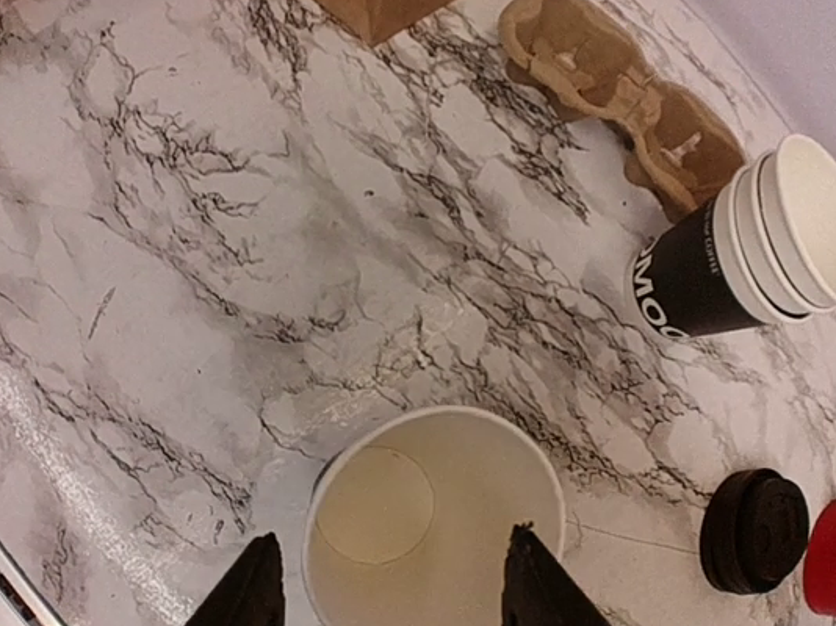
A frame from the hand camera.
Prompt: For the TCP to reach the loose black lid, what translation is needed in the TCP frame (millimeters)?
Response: 237 millimetres right, then 170 millimetres down, then 110 millimetres forward

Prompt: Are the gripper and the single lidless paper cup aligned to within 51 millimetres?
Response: No

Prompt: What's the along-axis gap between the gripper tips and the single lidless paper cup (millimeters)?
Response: Approximately 92 millimetres

